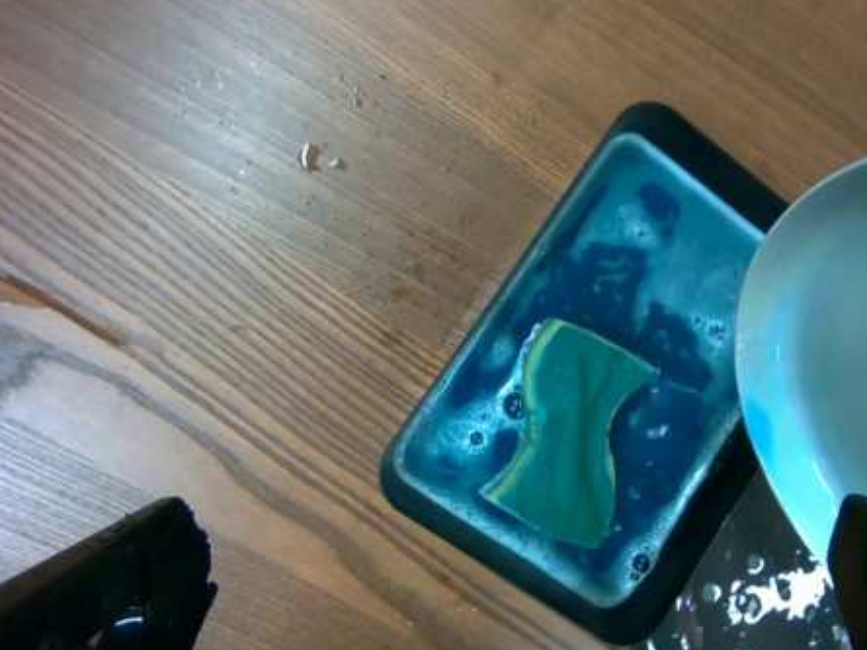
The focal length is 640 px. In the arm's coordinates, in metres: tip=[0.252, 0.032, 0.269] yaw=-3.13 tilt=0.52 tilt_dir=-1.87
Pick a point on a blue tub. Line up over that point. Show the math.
Blue tub: pixel (477, 375)
Spot straight below the gripper: (432, 381)
Offset right in the image ~ 0.026 m
Offset up in the image ~ 0.004 m
Image right, in the arm's axes = (cos(yaw), sin(yaw)) = (cos(-3.13), sin(-3.13)) = (-1.000, -0.012)
Image up, in the arm's axes = (-sin(yaw), cos(yaw)) = (0.012, -1.000)
Move = offset right * image right + offset up * image up = 0.026 * (-1.000, -0.012) + 0.004 * (0.012, -1.000) = (-0.026, -0.004) m
New position = tip + move = (0.252, 0.032) + (-0.026, -0.004) = (0.226, 0.028) m
Distance to move = sqrt((-0.026)**2 + (-0.004)**2) = 0.026 m
Lined up already (within 0.02 m)? 0.026 >= 0.02, so no
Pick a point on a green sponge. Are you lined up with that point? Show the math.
Green sponge: pixel (571, 434)
Spot straight below the gripper: (432, 381)
Offset right in the image ~ 0.081 m
Offset up in the image ~ -0.031 m
Image right, in the arm's axes = (cos(yaw), sin(yaw)) = (cos(-3.13), sin(-3.13)) = (-1.000, -0.012)
Image up, in the arm's axes = (-sin(yaw), cos(yaw)) = (0.012, -1.000)
Move = offset right * image right + offset up * image up = 0.081 * (-1.000, -0.012) + (-0.031) * (0.012, -1.000) = (-0.081, 0.030) m
New position = tip + move = (0.252, 0.032) + (-0.081, 0.030) = (0.171, 0.062) m
Distance to move = sqrt((-0.081)**2 + 0.030**2) = 0.086 m
Lined up (within 0.02 m)? 0.086 >= 0.02, so no
